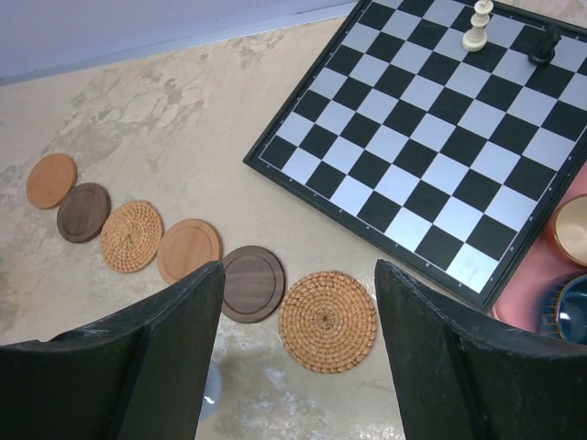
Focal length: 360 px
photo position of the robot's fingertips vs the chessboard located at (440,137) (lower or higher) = lower
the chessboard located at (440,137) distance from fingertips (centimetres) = 30.5
